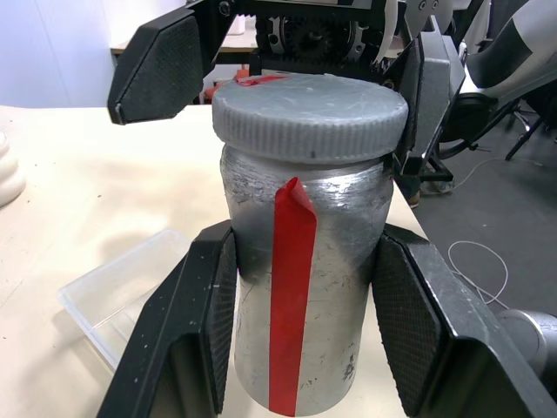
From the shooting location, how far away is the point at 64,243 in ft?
1.167

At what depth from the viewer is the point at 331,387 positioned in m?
0.097

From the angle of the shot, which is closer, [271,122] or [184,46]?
[271,122]

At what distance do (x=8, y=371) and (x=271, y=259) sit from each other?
27.2 cm

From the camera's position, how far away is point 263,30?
0.136 meters

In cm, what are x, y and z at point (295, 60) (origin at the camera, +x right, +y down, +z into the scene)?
(0.6, -6.2, 14.3)

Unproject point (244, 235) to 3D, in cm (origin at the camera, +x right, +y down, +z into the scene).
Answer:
(-0.9, 0.6, 8.4)

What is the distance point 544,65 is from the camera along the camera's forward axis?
25.7 cm

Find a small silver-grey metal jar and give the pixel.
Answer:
[305, 305]

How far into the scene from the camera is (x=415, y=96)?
7.7 cm

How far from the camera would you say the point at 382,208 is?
8.1 centimetres

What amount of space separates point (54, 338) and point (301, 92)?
0.285m

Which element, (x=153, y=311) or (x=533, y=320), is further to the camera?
(x=533, y=320)

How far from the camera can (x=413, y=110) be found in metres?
0.075

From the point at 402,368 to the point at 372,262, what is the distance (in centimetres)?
2.6

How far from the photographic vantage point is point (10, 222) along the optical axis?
389 millimetres

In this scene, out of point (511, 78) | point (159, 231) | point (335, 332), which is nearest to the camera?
point (335, 332)

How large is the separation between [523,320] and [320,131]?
1.345 ft
